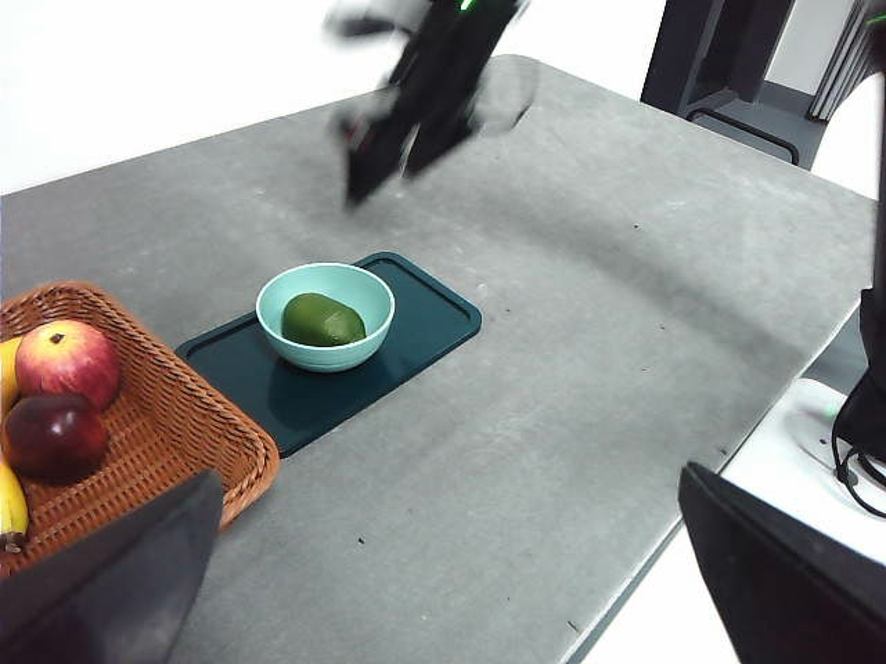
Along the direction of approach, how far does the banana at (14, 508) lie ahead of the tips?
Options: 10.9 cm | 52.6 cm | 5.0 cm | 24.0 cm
24.0 cm
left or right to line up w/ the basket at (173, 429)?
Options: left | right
left
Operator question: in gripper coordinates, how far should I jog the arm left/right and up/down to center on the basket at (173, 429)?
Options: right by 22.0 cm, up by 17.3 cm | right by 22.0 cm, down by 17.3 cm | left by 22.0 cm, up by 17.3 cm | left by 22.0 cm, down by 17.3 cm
left by 22.0 cm, down by 17.3 cm
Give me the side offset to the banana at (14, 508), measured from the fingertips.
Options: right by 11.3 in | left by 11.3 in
left by 11.3 in
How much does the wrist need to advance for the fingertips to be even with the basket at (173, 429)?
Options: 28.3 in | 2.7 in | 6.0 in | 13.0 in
13.0 in
